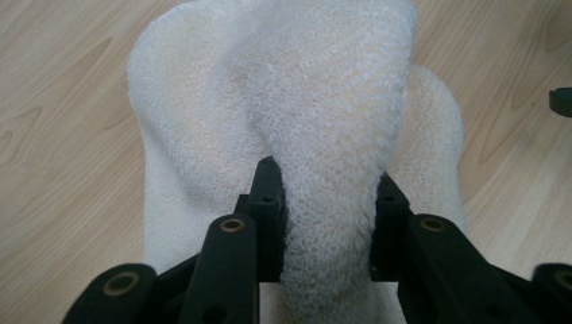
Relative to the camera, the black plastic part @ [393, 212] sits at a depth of 3.7 in.
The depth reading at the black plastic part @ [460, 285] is 2.5 in.
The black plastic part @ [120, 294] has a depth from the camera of 2.5 in.
